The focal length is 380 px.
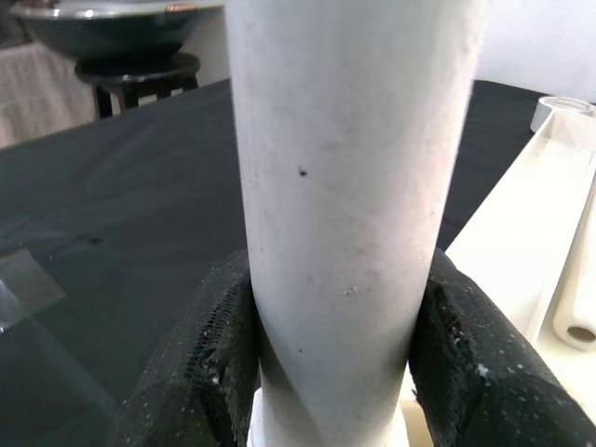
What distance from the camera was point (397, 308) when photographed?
63 mm

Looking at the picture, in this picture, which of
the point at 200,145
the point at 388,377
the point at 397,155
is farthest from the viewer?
the point at 200,145

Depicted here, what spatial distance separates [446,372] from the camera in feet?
0.209

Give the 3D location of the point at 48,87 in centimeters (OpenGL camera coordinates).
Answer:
(-54.9, 29.3, -83.9)

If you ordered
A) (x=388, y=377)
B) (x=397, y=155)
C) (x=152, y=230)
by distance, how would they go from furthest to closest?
(x=152, y=230) > (x=388, y=377) > (x=397, y=155)

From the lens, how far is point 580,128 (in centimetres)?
34.4

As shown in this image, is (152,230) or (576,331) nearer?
(576,331)

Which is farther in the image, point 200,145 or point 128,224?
point 200,145

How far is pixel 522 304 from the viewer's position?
7.84 inches

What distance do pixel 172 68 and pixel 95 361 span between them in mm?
726

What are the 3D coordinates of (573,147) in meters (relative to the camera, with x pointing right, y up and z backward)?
(0.255, 0.066, -0.347)

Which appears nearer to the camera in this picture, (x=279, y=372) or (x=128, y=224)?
(x=279, y=372)

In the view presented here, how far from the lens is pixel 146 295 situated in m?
0.217

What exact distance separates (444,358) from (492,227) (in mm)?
227

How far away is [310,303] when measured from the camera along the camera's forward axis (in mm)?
61

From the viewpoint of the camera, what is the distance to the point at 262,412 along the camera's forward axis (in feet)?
0.292

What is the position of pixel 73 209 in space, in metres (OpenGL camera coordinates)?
(-0.172, 0.008, -0.291)

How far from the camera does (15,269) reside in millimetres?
236

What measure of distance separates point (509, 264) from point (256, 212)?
0.698 feet

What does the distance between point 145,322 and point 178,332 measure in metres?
0.151

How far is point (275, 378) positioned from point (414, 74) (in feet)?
0.203

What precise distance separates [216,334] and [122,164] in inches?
12.99

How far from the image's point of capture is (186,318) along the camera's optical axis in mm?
68
